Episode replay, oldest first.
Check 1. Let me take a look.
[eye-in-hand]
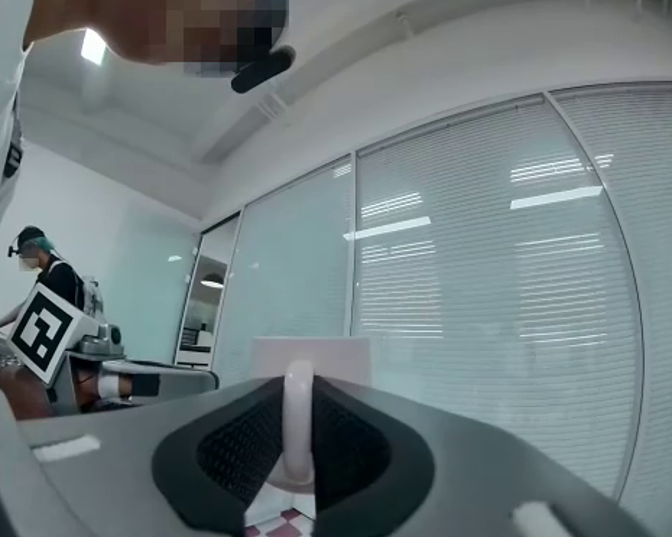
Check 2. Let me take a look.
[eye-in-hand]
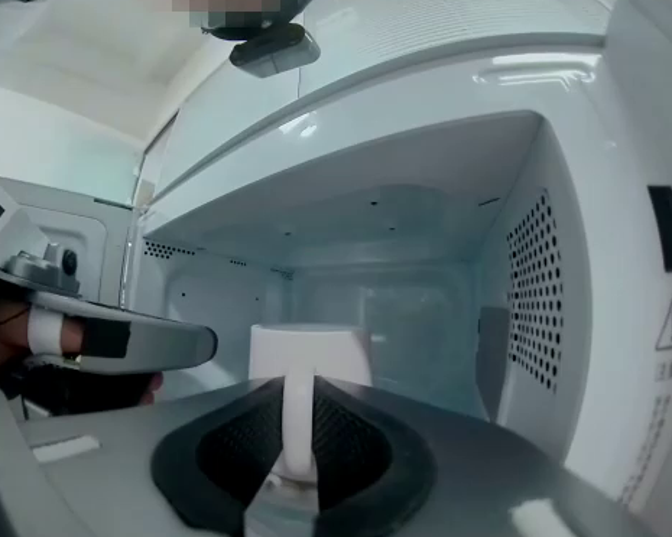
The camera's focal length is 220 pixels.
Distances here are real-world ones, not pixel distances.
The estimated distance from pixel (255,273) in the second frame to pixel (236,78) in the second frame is 1.34 metres.
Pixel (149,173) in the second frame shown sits 1.71 metres from the camera.
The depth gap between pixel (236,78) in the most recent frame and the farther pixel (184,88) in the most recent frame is 0.48 metres.
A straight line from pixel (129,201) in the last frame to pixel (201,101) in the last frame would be 1.49 metres long.
